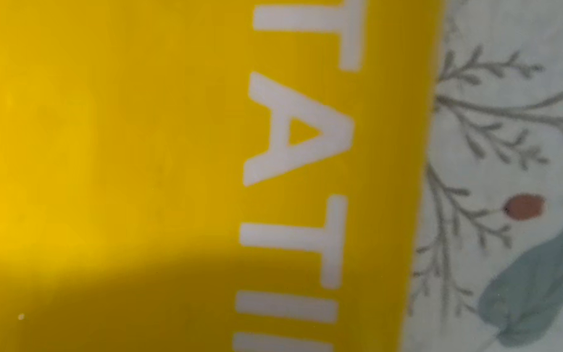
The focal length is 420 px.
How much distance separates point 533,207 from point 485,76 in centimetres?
2.9

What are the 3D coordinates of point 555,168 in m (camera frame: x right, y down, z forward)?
(0.056, -0.001, 0.105)

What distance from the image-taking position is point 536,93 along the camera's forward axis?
10.4 centimetres

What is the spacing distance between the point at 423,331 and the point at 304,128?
2.42 inches

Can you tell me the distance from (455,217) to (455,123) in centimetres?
1.9

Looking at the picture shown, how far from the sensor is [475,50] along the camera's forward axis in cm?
10.1

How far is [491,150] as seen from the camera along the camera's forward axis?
10.2 centimetres

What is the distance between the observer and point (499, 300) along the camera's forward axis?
0.104 metres

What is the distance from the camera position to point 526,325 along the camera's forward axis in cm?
10.6

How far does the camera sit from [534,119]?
104 mm

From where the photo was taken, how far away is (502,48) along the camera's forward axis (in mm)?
102

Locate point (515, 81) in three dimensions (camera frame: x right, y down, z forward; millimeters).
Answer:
(47, -18, 103)

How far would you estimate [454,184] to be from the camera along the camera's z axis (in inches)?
3.97

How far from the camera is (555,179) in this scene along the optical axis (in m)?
0.106

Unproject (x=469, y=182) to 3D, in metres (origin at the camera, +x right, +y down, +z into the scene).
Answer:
(0.038, 0.002, 0.101)
